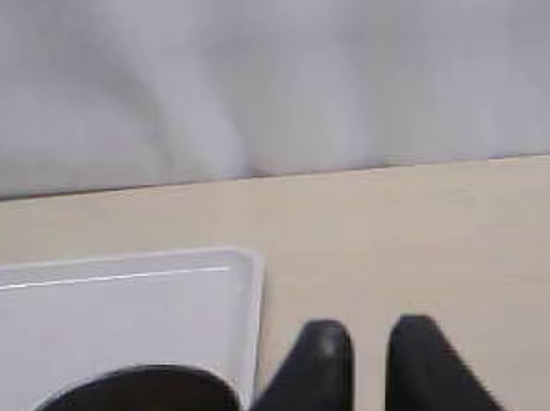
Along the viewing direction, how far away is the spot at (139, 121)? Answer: 72.6 cm
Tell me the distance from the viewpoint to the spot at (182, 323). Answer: 56.3 cm
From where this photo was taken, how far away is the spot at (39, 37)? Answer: 69.2 cm
